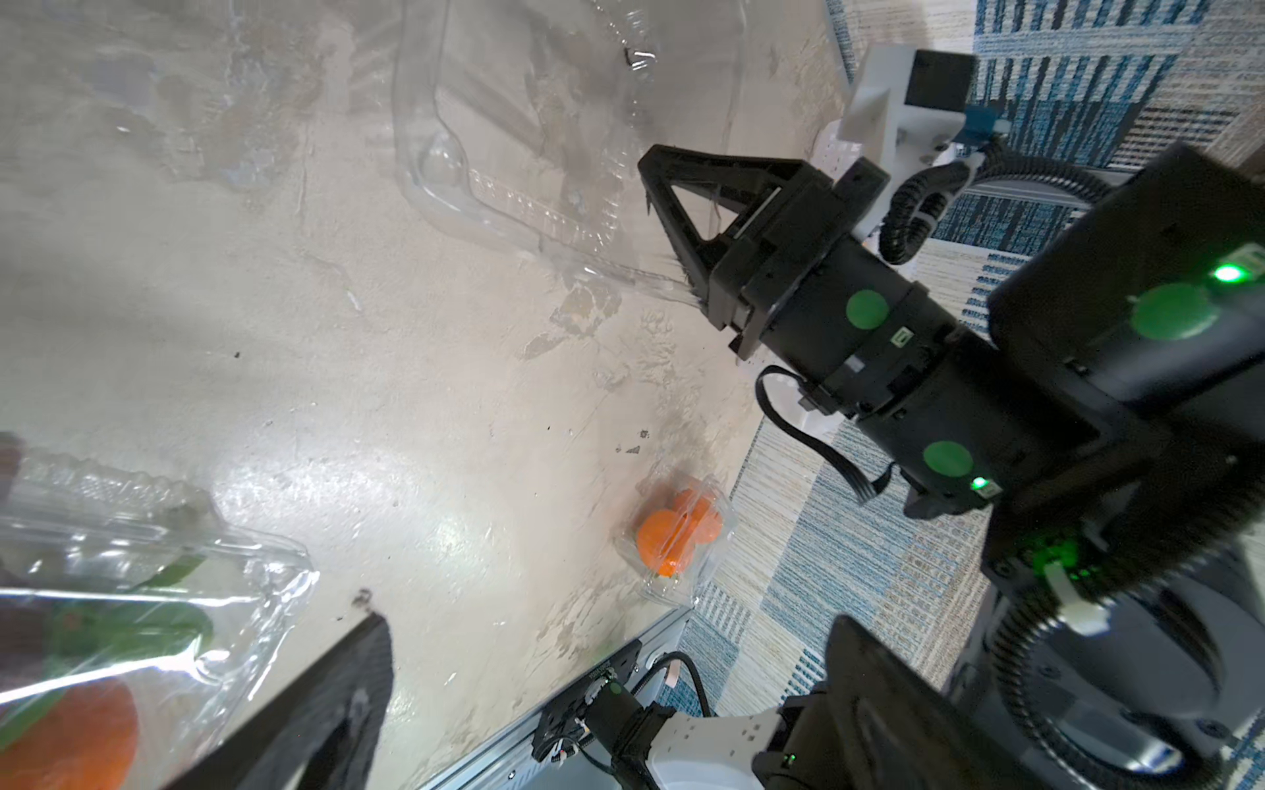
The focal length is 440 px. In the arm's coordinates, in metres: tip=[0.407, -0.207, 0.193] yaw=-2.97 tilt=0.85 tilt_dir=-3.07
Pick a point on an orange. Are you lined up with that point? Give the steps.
Orange: at (665, 547)
Going straight down, the gripper lands at: (315, 362)
Error right in the image ≈ 0.232 m
Error up in the image ≈ -0.290 m
Image right, in the arm's axes = (cos(yaw), sin(yaw)) = (cos(-2.97), sin(-2.97)) = (-0.985, -0.171)
Image up, in the arm's axes = (-sin(yaw), cos(yaw)) = (0.171, -0.985)
Move = error right × image right + error up × image up = 0.232 × (-0.985, -0.171) + (-0.290) × (0.171, -0.985) = (-0.278, 0.246) m
Target = tip + move = (0.407, -0.207) + (-0.278, 0.246) = (0.129, 0.039) m
Distance to move = √((-0.278)² + 0.246²) = 0.371 m
Lined up (within 0.02 m)? 0.371 ≥ 0.02, so no
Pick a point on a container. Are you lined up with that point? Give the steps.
Container: at (537, 91)
Going straight down, the gripper lands at: (315, 362)
Error right in the image ≈ 0.130 m
Error up in the image ≈ 0.095 m
Image right, in the arm's axes = (cos(yaw), sin(yaw)) = (cos(-2.97), sin(-2.97)) = (-0.985, -0.171)
Image up, in the arm's axes = (-sin(yaw), cos(yaw)) = (0.171, -0.985)
Move = error right × image right + error up × image up = 0.130 × (-0.985, -0.171) + 0.095 × (0.171, -0.985) = (-0.112, -0.116) m
Target = tip + move = (0.407, -0.207) + (-0.112, -0.116) = (0.295, -0.323) m
Distance to move = √((-0.112)² + (-0.116)²) = 0.161 m
Lined up (within 0.02 m)? 0.161 ≥ 0.02, so no
